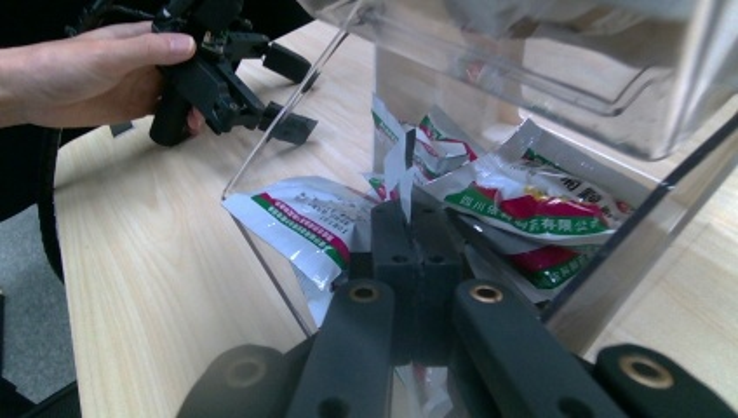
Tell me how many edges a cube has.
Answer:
Twelve edges
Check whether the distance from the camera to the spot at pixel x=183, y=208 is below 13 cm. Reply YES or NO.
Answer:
NO
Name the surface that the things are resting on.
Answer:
A light wood-grain tabletop
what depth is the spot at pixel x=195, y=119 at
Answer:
31.4 cm
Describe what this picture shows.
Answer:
A dark gripper reaches into a clear container of white packets with red and green markings on a wooden table, while a hand holds another black device nearby.
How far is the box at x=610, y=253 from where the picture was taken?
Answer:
8.0 cm
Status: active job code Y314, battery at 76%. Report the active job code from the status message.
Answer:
The active job code is Y314.
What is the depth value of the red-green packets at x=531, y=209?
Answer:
12.1 cm
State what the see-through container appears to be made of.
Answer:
Clear plastic
